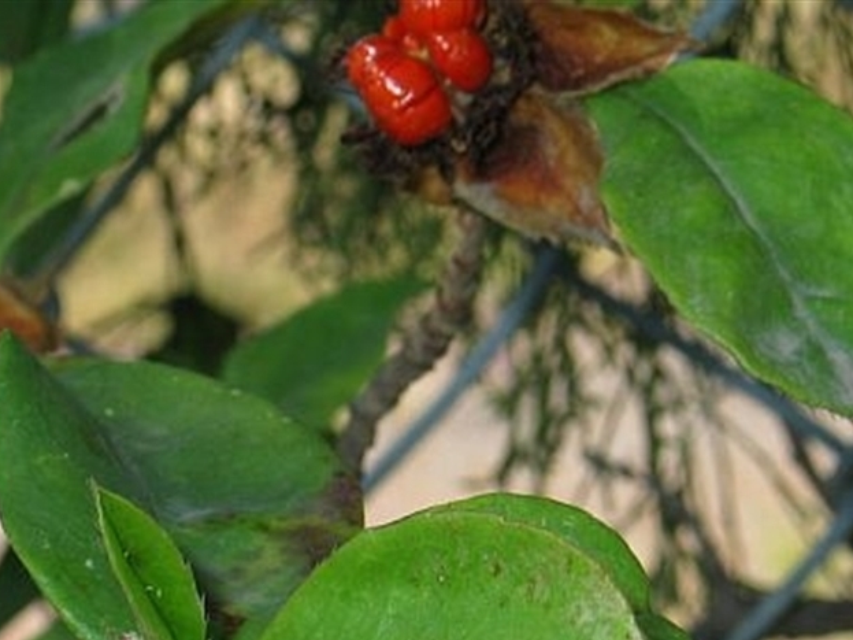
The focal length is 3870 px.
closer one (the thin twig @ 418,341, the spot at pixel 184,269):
thin twig @ 418,341
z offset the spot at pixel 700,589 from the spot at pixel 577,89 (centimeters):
18.9
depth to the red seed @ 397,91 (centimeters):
40.0
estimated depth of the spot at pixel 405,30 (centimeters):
40.1
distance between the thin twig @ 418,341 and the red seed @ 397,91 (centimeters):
6.0
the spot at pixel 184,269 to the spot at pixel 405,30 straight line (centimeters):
22.1
